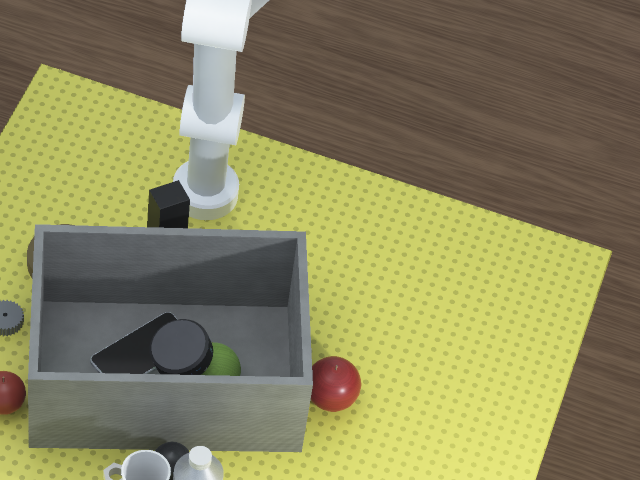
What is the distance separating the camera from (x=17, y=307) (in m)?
3.274

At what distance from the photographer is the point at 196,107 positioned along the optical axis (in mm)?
3250

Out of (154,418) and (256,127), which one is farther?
(256,127)

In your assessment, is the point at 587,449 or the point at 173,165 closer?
the point at 173,165

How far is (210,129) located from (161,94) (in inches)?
57.55

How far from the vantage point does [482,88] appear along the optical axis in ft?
15.794

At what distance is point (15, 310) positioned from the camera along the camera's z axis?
10.731 ft

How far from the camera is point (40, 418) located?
3.096 meters

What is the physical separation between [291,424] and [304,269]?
21.7cm

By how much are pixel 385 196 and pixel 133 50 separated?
4.686 feet

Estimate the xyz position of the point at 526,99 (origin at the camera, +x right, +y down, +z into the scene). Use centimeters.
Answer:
(43.6, -29.7, 480.7)

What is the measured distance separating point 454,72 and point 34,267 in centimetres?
187.5

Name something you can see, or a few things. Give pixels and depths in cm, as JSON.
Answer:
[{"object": "can", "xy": [181, 348], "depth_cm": 315.0}]

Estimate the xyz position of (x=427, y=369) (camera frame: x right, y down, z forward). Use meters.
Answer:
(0.156, 0.188, 3.298)

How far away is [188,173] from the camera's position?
340.0cm

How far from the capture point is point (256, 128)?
184.53 inches

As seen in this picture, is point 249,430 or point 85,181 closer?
point 249,430

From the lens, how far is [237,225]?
3.424 m
